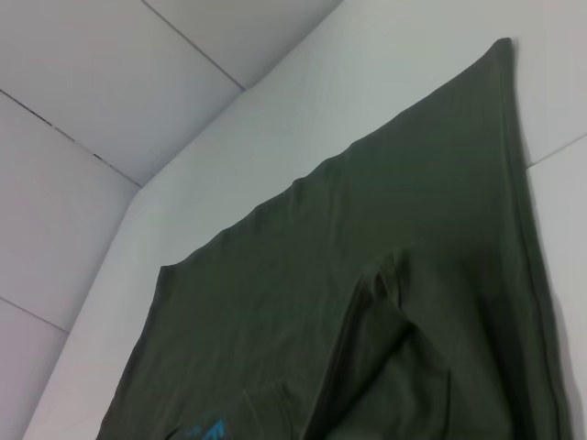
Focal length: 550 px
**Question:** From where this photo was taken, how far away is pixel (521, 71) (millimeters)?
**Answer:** Roughly 418 mm.

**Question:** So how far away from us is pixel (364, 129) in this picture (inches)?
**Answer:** About 22.0 in from the camera.

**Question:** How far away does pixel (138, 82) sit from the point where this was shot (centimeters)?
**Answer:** Its depth is about 104.7 cm.

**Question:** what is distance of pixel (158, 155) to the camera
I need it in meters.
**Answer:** It's 1.176 m away.

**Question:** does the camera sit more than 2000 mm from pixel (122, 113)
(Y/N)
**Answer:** N

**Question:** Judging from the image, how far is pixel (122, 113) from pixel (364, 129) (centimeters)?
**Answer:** The distance is about 69.8 cm.

